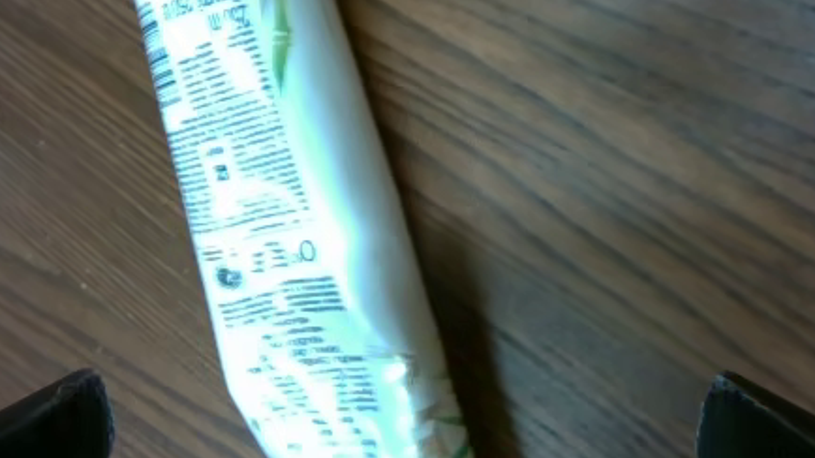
For this frame, decide whether the end effector is aligned with the white plastic tube at (x=318, y=305) to within 2 inches. Answer in JSON. -> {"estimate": true}
What depth would a depth sensor at the camera report for the white plastic tube at (x=318, y=305), in inches? Answer in JSON. -> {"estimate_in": 6.1}
